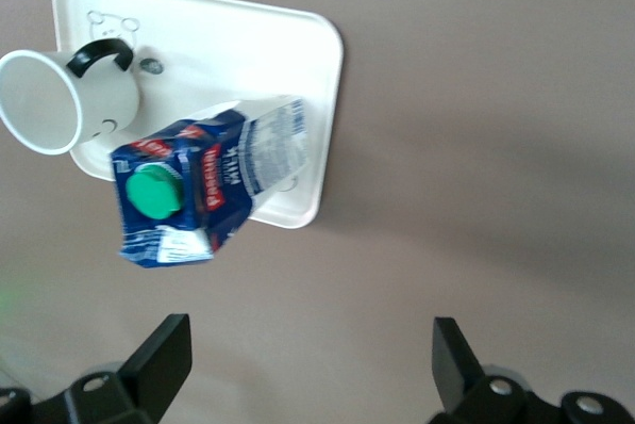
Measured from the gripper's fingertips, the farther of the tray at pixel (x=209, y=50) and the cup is the cup.
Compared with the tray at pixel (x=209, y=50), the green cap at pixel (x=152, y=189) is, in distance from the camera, closer.
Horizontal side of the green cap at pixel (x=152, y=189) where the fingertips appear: right
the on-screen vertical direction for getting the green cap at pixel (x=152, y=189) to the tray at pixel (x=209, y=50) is up
